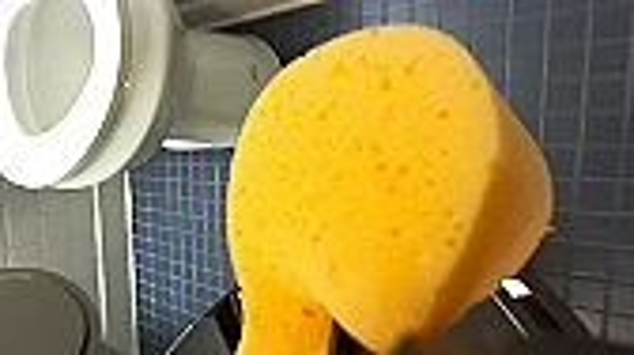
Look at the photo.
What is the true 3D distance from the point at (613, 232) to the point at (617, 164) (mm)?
104
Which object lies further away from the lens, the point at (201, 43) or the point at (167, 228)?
point at (167, 228)
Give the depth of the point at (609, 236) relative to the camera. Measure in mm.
504
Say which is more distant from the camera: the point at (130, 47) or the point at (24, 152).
point at (24, 152)
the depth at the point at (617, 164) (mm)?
494
